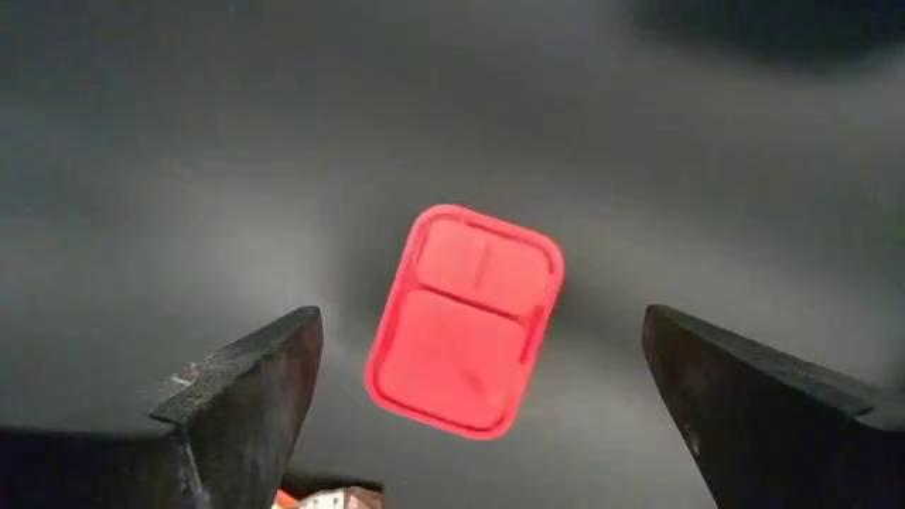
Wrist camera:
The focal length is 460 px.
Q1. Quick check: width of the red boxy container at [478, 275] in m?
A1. 0.051

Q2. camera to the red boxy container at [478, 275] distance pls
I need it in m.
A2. 0.147

